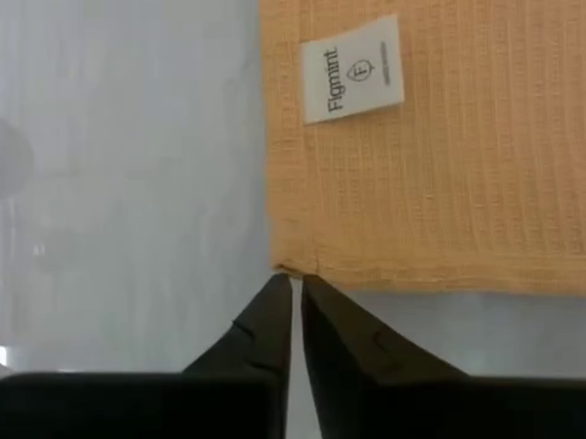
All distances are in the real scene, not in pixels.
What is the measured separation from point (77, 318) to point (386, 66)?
145mm

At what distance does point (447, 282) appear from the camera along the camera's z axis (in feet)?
0.390

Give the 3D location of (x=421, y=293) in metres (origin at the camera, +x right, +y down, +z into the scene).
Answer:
(0.038, 0.022, 0.122)

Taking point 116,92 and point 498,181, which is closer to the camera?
point 498,181

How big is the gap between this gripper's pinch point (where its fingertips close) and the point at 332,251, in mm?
20

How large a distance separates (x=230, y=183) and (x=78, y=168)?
0.212 ft

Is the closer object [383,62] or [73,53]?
[383,62]

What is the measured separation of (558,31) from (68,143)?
0.169 meters

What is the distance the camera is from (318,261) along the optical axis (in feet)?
0.408

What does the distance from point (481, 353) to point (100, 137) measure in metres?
0.150

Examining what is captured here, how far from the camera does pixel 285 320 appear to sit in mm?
77

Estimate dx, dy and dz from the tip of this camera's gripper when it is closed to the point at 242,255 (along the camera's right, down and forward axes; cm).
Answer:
(-1.9, -0.7, 2.6)

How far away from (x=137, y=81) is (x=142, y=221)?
5.3 centimetres

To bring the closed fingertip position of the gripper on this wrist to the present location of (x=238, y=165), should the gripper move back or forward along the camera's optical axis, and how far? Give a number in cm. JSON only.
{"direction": "forward", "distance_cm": 2.7}

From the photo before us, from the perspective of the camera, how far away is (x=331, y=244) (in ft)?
0.409

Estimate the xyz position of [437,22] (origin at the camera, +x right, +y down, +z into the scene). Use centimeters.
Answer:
(4.3, -6.0, 12.3)

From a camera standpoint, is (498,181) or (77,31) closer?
(498,181)

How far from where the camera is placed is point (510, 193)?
0.118m

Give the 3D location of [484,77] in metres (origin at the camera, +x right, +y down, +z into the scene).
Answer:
(0.056, -0.042, 0.121)

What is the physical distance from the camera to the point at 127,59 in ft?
0.480

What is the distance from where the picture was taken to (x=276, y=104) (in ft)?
0.433

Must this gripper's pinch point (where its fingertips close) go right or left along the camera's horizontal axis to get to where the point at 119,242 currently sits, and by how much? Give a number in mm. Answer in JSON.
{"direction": "left", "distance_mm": 68}

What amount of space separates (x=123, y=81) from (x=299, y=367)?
0.403 ft

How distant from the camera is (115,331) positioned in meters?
0.146

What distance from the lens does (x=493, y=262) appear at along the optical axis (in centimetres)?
11.7
